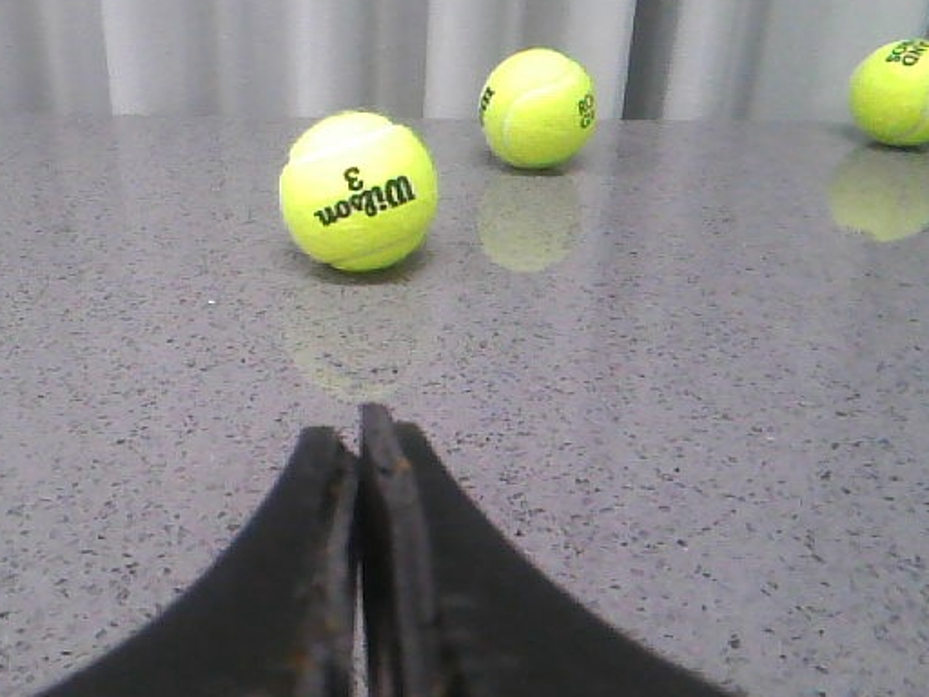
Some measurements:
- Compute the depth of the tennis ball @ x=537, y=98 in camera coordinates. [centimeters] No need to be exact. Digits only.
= 47
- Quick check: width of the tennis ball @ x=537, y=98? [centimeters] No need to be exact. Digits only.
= 6
